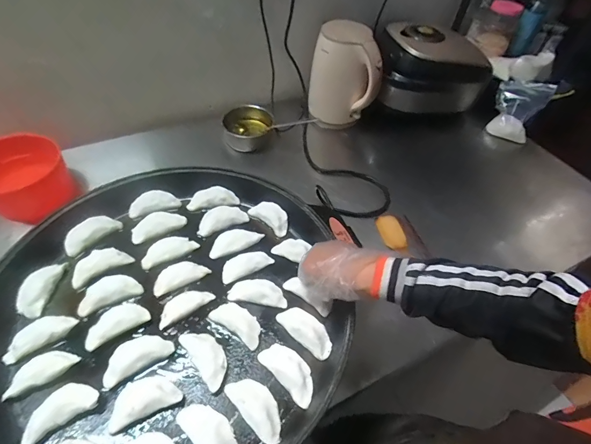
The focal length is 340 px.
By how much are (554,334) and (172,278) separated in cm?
51.5

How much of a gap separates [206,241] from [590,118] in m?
1.233

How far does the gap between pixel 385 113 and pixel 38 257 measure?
88.9 cm

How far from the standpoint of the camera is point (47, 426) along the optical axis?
42.4cm

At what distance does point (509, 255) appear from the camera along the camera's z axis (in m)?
1.164

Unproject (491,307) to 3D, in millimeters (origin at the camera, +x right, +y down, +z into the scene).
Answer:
(204, 89, 350)

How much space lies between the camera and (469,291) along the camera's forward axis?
37.0cm

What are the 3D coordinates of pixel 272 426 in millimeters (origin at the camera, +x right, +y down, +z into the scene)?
(-30, 266, 438)

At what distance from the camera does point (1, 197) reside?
663 mm

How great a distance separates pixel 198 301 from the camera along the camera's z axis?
21.50 inches

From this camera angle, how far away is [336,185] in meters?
0.841

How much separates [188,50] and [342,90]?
0.403 metres

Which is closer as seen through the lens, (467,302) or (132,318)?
(467,302)

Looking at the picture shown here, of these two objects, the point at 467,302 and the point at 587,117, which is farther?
the point at 587,117

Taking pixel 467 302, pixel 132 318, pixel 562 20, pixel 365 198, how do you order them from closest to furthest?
pixel 467 302, pixel 132 318, pixel 365 198, pixel 562 20

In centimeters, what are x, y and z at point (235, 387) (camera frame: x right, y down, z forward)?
(-8.3, 22.9, 46.7)

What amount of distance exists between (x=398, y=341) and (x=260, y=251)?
0.292 metres

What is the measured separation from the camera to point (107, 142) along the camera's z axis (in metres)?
0.837

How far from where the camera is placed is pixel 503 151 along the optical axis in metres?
0.980

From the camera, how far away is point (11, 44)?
0.679m

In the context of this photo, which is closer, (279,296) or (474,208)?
(279,296)

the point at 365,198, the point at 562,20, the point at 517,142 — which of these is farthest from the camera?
the point at 562,20

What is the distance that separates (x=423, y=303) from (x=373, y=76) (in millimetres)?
619
